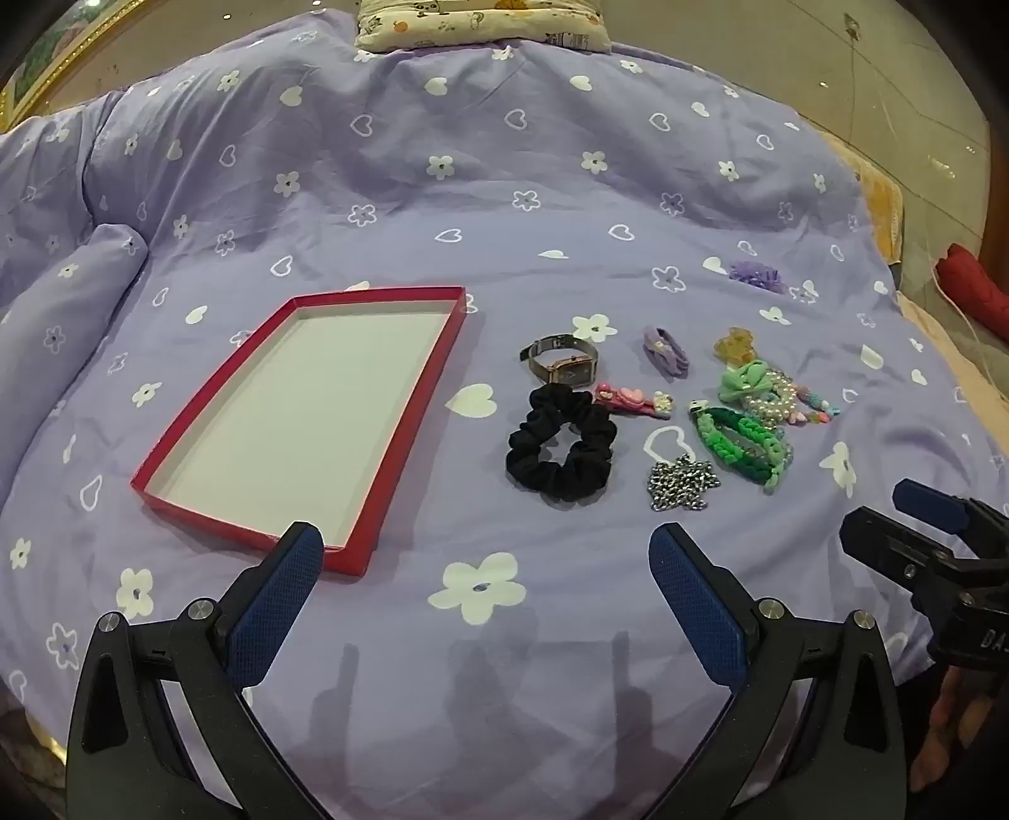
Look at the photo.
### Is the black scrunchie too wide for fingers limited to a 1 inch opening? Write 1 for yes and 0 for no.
1

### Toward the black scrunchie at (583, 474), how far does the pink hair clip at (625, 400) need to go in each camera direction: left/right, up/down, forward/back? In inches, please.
1.8 to the left / 1.6 down / 2.3 back

